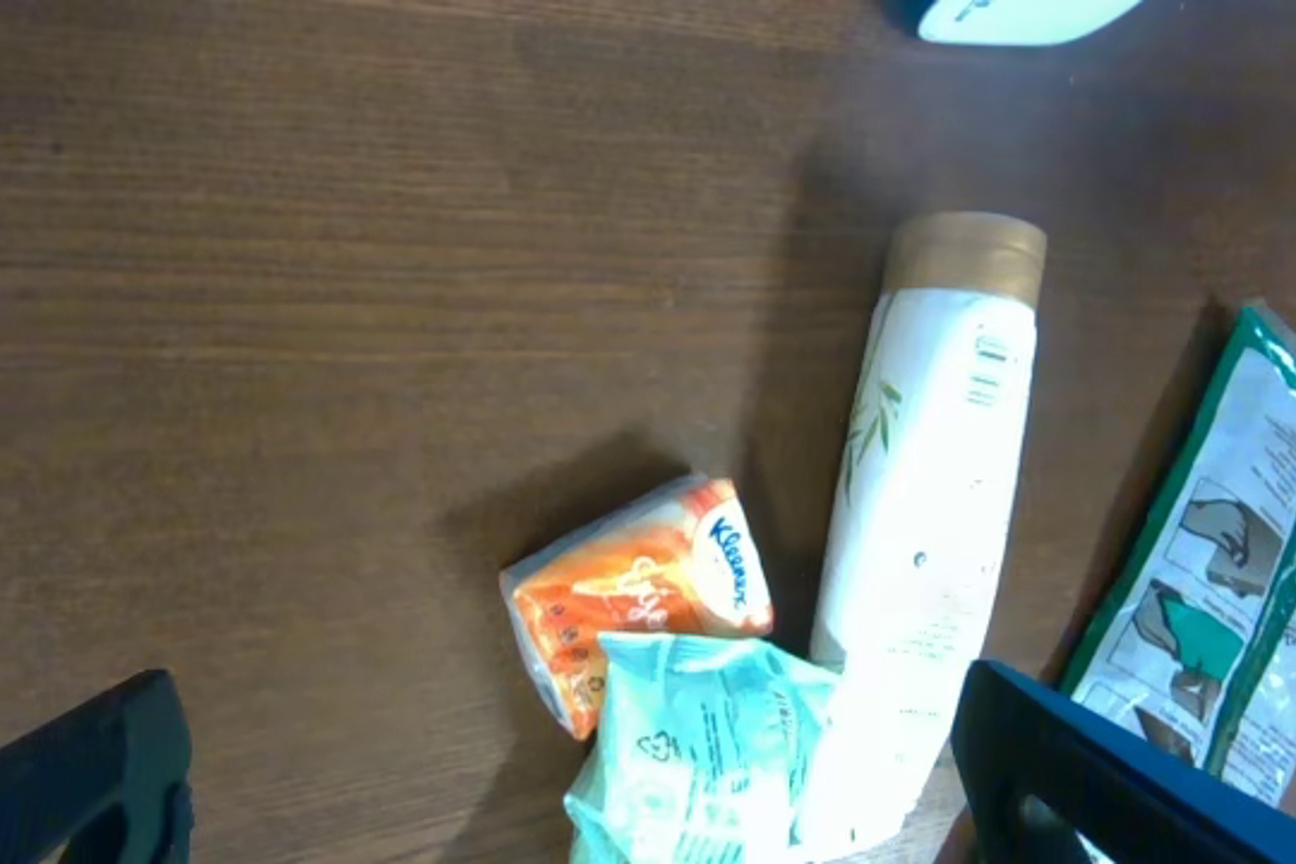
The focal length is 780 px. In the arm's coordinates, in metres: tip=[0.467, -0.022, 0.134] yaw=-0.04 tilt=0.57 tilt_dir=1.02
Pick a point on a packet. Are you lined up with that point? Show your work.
Packet: pixel (682, 795)
Going straight down, the gripper lands at: (427, 559)
Gap right in the picture: about 0.066 m
Gap up in the picture: about -0.060 m
Picture right, in the arm's axes = (cos(yaw), sin(yaw)) = (cos(-0.04), sin(-0.04)) = (0.999, -0.040)
Picture up, in the arm's axes = (-sin(yaw), cos(yaw)) = (0.040, 0.999)
Move = gap right * picture right + gap up * picture up = 0.066 * (0.999, -0.040) + (-0.060) * (0.040, 0.999) = (0.064, -0.063) m
New position = tip + move = (0.467, -0.022) + (0.064, -0.063) = (0.531, -0.085) m
Length of the move = sqrt(0.064^2 + (-0.063)^2) = 0.090 m
Lined up (within 0.02 m)? 0.090 >= 0.02, so no
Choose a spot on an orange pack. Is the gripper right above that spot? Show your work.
Orange pack: pixel (656, 567)
Going straight down, the gripper lands at: (427, 559)
Gap right in the picture: about 0.063 m
Gap up in the picture: about 0.001 m
Picture right, in the arm's axes = (cos(yaw), sin(yaw)) = (cos(-0.04), sin(-0.04)) = (0.999, -0.040)
Picture up, in the arm's axes = (-sin(yaw), cos(yaw)) = (0.040, 0.999)
Move = gap right * picture right + gap up * picture up = 0.063 * (0.999, -0.040) + 0.001 * (0.040, 0.999) = (0.063, -0.002) m
New position = tip + move = (0.467, -0.022) + (0.063, -0.002) = (0.530, -0.024) m
Length of the move = sqrt(0.063^2 + (-0.002)^2) = 0.063 m
Lined up (within 0.02 m)? 0.063 >= 0.02, so no
